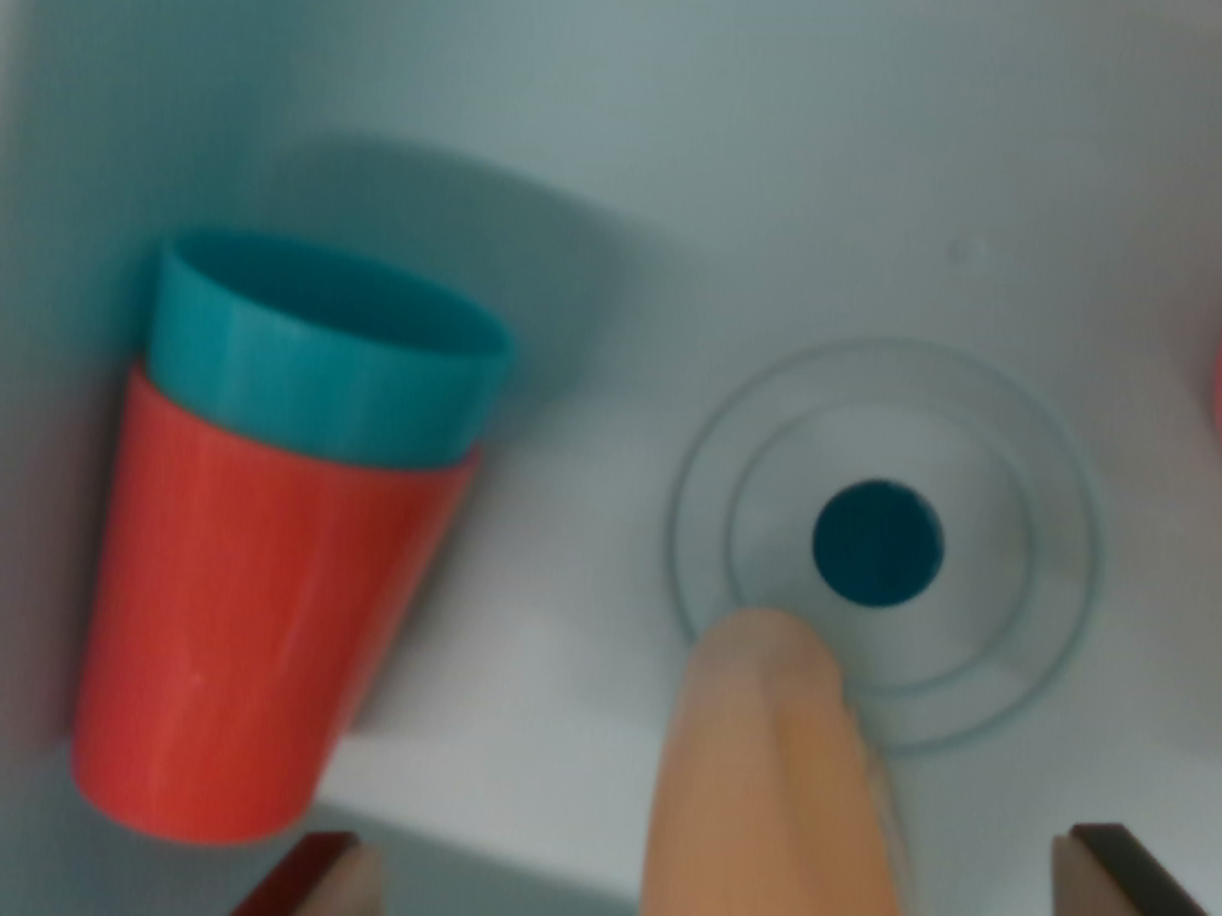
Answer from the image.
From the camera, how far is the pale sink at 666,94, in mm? 181 millimeters
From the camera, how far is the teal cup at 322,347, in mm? 147 millimeters
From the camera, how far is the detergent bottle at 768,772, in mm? 142 millimeters
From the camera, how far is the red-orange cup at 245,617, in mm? 157 millimeters
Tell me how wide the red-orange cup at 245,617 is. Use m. 0.034 meters
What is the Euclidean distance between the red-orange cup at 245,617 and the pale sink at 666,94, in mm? 85 millimeters
